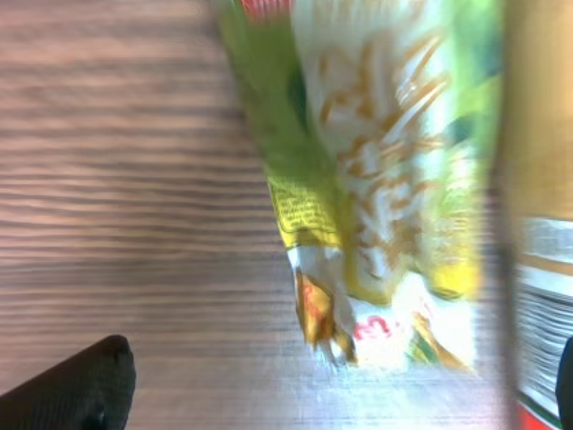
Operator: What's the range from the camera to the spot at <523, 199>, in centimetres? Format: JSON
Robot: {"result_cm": 10.3}
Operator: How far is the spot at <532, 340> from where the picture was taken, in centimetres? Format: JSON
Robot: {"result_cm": 11.4}
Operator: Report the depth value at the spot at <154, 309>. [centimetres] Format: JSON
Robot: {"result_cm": 15.0}
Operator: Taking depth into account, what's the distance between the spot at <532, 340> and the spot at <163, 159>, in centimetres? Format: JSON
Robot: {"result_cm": 11.5}
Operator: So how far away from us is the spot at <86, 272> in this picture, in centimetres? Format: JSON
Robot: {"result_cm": 14.8}
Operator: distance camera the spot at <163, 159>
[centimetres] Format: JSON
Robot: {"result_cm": 13.2}
